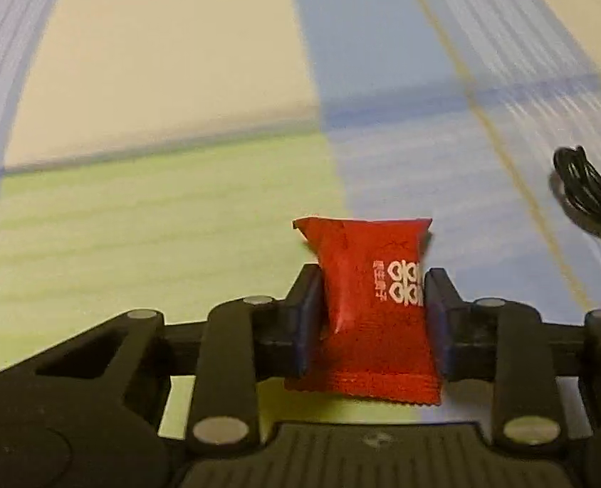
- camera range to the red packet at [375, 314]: 0.135m
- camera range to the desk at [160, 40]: 0.238m
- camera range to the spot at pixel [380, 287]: 0.138m
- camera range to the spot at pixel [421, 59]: 0.225m
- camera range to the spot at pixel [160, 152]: 0.203m
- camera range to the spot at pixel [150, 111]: 0.214m
